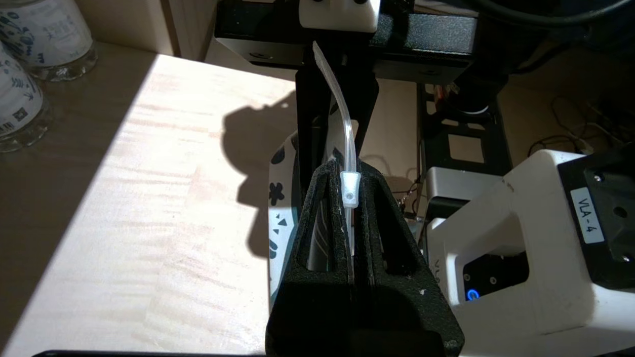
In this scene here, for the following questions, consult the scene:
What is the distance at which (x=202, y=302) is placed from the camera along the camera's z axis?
24.6cm

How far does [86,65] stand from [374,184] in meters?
0.34

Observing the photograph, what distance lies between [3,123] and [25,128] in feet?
0.05

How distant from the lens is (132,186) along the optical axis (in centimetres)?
28.0

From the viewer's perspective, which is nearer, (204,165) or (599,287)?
(599,287)

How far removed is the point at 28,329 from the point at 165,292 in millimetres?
87

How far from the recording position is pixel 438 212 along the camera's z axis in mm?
495

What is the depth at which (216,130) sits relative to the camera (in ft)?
1.05

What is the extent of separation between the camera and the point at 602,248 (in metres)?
0.21

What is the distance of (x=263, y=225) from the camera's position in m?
0.28

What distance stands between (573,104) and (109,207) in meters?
2.05

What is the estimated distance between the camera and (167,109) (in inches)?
12.75

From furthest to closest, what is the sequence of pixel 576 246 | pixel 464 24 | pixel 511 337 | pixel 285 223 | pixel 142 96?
1. pixel 142 96
2. pixel 511 337
3. pixel 576 246
4. pixel 285 223
5. pixel 464 24

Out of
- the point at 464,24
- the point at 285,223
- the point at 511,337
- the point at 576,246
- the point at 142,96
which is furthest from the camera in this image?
the point at 142,96

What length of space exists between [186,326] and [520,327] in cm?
26.4

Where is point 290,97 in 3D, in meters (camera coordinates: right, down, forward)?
(-0.029, -0.088, 0.358)

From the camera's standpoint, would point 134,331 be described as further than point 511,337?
No

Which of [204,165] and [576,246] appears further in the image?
[204,165]

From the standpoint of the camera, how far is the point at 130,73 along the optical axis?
1.105ft

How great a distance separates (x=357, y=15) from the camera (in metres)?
0.12

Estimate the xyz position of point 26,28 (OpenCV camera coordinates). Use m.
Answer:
(-0.234, -0.121, 0.264)

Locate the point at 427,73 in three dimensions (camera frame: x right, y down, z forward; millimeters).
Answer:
(50, -47, 149)

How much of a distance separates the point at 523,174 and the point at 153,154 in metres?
0.33
